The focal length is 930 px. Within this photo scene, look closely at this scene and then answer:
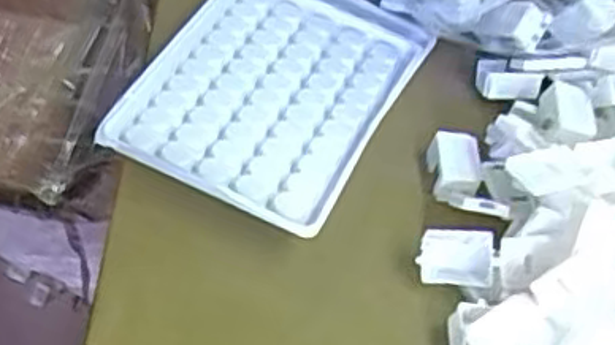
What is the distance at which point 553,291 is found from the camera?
0.32 meters

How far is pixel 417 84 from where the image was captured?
0.42m

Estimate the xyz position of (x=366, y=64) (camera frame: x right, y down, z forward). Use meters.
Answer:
(0.025, -0.047, 0.406)

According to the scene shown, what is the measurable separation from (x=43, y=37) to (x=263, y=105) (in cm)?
13.8

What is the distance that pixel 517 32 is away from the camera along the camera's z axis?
1.287 feet

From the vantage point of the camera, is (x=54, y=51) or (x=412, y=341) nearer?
(x=412, y=341)

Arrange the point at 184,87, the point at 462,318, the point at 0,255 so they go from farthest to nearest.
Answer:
the point at 0,255, the point at 184,87, the point at 462,318

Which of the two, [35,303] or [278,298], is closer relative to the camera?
[278,298]

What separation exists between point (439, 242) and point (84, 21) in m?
0.22

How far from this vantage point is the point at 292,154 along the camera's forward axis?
1.183 feet

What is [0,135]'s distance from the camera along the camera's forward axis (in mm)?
413

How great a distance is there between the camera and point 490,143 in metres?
0.39

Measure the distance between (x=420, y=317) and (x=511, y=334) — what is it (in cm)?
3.5

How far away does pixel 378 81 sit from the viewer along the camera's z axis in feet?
1.32

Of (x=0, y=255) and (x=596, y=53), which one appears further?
(x=0, y=255)

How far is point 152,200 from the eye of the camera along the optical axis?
34.9 cm

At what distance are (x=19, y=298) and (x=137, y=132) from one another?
2.856 feet

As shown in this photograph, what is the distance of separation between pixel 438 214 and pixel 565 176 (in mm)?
48

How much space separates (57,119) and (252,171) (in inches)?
4.80

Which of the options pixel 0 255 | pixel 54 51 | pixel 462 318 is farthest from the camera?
pixel 0 255

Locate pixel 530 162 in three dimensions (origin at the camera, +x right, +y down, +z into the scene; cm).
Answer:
(8.1, -0.4, 35.1)

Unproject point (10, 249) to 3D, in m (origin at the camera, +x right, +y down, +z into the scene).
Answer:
(-0.355, 0.092, 1.082)

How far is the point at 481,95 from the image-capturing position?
1.365 feet
